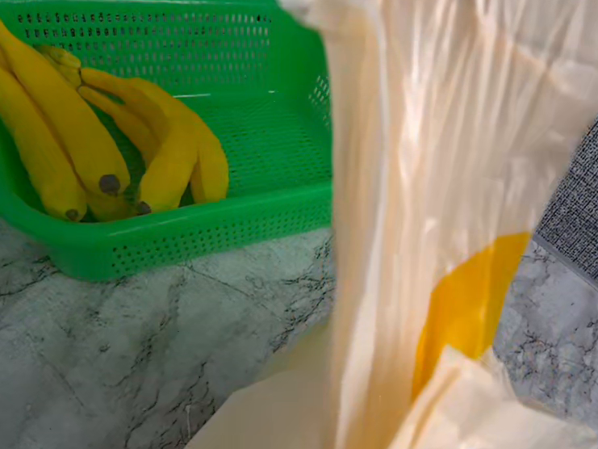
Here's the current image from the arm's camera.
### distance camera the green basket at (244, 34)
24.4 in

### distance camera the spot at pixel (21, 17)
20.2 in

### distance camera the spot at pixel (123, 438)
14.9 in

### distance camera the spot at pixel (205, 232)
17.5 in

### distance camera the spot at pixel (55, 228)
14.5 in

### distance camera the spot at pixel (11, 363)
15.6 in

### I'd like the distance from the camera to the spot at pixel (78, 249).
15.0 in

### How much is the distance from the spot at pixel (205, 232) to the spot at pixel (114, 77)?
7.0 in

